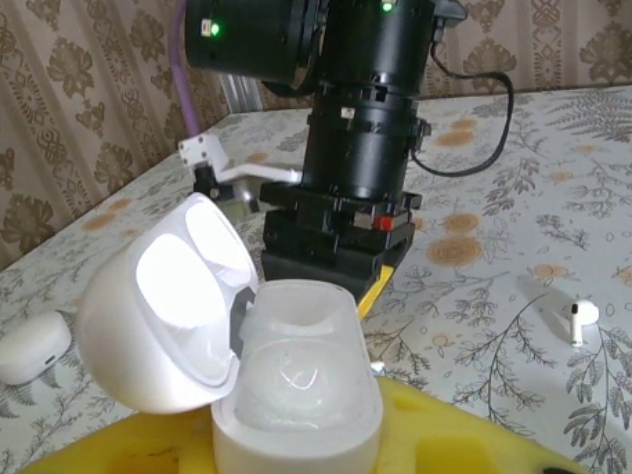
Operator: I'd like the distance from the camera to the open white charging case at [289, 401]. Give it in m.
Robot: 0.069 m
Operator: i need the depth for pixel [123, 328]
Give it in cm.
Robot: 6.4 cm
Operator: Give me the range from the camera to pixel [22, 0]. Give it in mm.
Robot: 568 mm
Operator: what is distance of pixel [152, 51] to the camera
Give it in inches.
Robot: 29.2 in
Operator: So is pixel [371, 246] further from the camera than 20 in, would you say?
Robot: no
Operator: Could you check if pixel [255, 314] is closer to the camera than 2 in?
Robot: no
